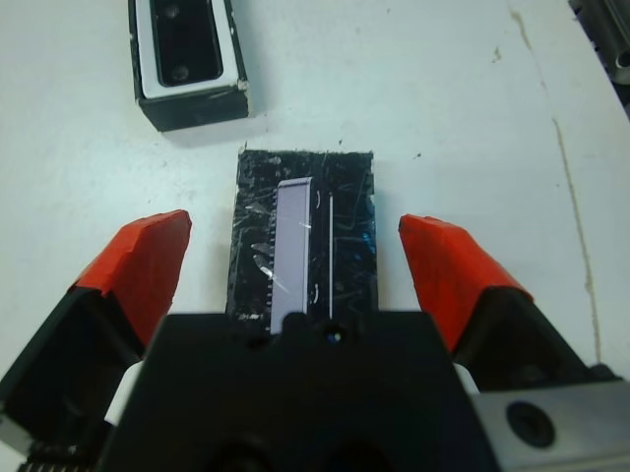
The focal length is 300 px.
Query: Compared with point (376, 87), is point (511, 269) farther from the camera?
Result: no
Query: Taking depth into account, what's the distance between point (578, 204) and point (620, 279)?
Result: 3.9 cm
Query: Is point (620, 279) more than 7.7 cm from where the picture was taken?
Result: yes
Query: Pick the nearer of point (535, 354) and point (556, 100).
Result: point (535, 354)
